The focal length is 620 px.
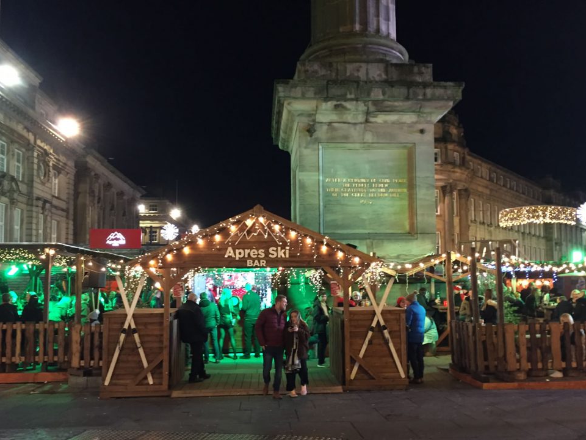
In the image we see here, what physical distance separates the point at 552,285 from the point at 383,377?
34.7 metres

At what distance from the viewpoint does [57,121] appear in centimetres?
5264

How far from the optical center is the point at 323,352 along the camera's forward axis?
13.9 metres

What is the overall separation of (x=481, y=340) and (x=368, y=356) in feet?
7.05

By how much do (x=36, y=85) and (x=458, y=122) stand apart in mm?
41608

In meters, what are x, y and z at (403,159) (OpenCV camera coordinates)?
(3.05, -1.68, 17.02)

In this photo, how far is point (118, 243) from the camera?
45.4 metres

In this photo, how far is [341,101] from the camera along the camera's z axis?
1652 cm

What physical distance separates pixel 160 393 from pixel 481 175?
68.0 metres

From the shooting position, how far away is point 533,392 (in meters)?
10.5

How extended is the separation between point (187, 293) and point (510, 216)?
706 inches

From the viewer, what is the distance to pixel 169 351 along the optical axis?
35.8 feet

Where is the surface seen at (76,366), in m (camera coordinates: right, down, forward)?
(-4.08, 2.76, 11.65)

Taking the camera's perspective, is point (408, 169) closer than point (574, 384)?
No

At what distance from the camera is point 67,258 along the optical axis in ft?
53.4

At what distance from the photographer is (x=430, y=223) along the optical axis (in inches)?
657

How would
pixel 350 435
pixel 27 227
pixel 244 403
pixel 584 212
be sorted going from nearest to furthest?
pixel 350 435, pixel 244 403, pixel 584 212, pixel 27 227

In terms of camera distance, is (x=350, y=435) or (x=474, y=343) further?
(x=474, y=343)

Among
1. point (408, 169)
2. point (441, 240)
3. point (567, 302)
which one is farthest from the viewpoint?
point (441, 240)

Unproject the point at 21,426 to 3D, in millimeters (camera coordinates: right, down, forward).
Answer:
(-3708, 2818, 8436)

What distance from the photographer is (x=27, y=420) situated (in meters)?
8.80

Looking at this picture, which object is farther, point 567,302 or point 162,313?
point 567,302

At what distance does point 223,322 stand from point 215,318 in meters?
1.34
